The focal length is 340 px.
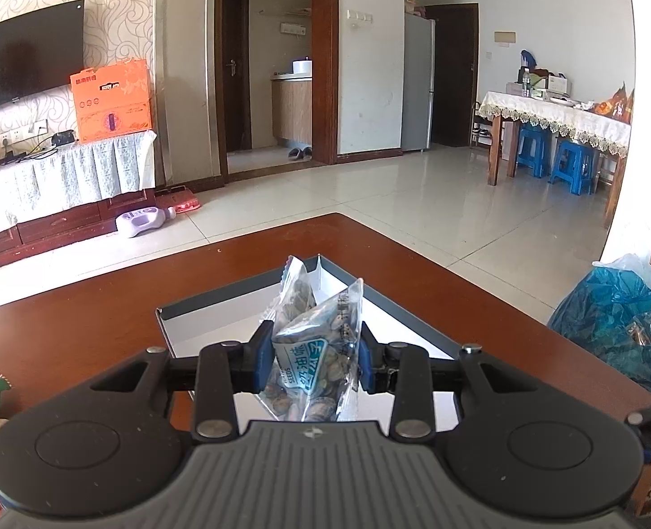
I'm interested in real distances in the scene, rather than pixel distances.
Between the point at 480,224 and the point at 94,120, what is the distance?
2.162 metres

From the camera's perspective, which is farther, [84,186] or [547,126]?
[547,126]

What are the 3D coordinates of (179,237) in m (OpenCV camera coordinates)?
(-0.715, -0.129, 1.536)

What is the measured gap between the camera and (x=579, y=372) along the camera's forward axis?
0.758 ft

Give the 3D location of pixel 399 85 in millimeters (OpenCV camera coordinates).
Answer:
(747, -1782, 2963)

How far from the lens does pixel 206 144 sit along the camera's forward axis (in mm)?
2078

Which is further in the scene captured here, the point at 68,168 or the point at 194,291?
the point at 68,168

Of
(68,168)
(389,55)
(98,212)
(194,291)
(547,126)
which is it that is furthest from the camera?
(389,55)

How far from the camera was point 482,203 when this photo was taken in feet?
6.957

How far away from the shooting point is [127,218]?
4.936ft

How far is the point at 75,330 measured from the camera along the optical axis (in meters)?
0.276

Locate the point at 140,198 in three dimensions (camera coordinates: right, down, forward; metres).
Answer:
(-1.004, -0.351, 1.603)

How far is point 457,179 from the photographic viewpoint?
8.615 ft

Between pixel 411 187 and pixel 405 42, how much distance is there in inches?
70.68

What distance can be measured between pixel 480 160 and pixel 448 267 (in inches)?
109.68

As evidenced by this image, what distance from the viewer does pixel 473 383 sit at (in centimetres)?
8.1

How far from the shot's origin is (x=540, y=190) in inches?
101.20

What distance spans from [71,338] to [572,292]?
1.097 meters

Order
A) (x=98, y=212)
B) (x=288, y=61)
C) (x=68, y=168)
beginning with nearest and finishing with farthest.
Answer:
(x=68, y=168)
(x=98, y=212)
(x=288, y=61)

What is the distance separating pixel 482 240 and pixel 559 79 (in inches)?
125.64

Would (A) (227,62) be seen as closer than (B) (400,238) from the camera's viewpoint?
No

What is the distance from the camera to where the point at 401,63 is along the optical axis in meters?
2.877

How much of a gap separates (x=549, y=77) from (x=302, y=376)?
14.992 feet
